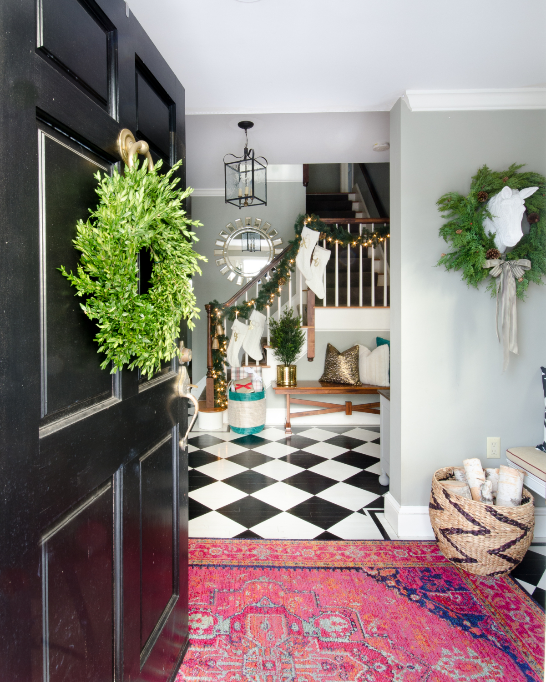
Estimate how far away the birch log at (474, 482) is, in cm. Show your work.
Endpoints: (469, 458), (480, 500)
Physical size ≈ 22.2 cm
Size in the image = sqrt((480 - 469)^2 + (500 - 458)^2) = 43 px
Focal length ≈ 420 px
Distance from the camera = focal length * physical size / size in the image = 420 * 22.2 / 43 = 216.8 cm
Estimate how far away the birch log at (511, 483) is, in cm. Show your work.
Endpoints: (512, 467), (508, 506)
Physical size ≈ 18.9 cm
Size in the image = sqrt((512 - 508)^2 + (506 - 467)^2) = 39 px
Distance from the camera = focal length * physical size / size in the image = 420 * 18.9 / 39 = 203.5 cm
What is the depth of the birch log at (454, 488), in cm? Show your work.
Endpoints: (438, 480), (470, 492)
Physical size ≈ 16.6 cm
Size in the image = sqrt((470 - 438)^2 + (492 - 480)^2) = 34 px
Distance from the camera = focal length * physical size / size in the image = 420 * 16.6 / 34 = 205.1 cm
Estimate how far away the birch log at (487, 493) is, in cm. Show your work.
Endpoints: (487, 480), (487, 504)
Physical size ≈ 11.9 cm
Size in the image = 504 - 480 = 24 px
Distance from the camera = focal length * physical size / size in the image = 420 * 11.9 / 24 = 208.2 cm
